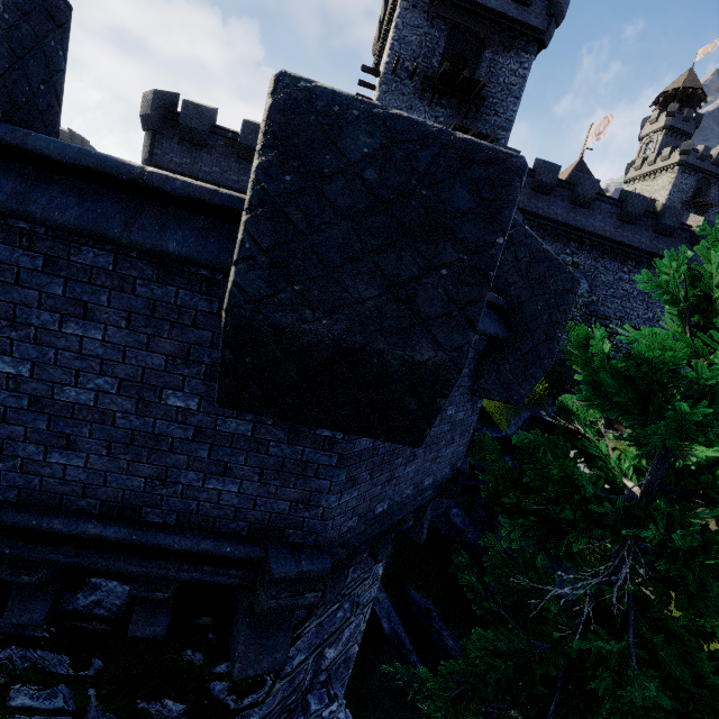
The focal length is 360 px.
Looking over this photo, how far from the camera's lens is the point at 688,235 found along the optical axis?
2605 centimetres

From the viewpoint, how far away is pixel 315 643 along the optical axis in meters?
4.66

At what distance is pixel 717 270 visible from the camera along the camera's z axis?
459 centimetres

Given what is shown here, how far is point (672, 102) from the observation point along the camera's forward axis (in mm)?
65375

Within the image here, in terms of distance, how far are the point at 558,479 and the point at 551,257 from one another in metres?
2.68

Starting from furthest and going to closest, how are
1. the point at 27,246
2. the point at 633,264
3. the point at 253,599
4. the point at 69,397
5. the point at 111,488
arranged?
the point at 633,264
the point at 253,599
the point at 111,488
the point at 69,397
the point at 27,246

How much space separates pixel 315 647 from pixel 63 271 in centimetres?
512

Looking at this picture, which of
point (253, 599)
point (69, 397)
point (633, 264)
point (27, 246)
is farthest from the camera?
point (633, 264)

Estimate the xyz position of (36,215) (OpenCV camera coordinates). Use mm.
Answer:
(-1899, -849, 2113)

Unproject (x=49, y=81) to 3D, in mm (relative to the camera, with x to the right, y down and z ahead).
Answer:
(-2104, -1890, 2443)

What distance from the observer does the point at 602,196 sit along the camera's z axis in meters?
24.8

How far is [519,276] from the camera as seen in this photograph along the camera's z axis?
4.49 metres

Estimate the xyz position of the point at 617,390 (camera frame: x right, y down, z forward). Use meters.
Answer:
(3.26, 0.39, 4.54)

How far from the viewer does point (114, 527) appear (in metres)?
2.65

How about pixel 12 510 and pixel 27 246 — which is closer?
pixel 27 246

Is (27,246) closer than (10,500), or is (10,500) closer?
(27,246)

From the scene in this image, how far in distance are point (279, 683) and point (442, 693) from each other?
77.1 inches

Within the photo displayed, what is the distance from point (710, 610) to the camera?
448 cm

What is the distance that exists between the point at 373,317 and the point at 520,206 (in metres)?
26.8

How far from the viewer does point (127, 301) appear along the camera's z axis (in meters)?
2.43

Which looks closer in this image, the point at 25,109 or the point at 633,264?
the point at 25,109

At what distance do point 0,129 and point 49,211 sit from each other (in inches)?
21.5

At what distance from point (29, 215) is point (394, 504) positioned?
152 inches
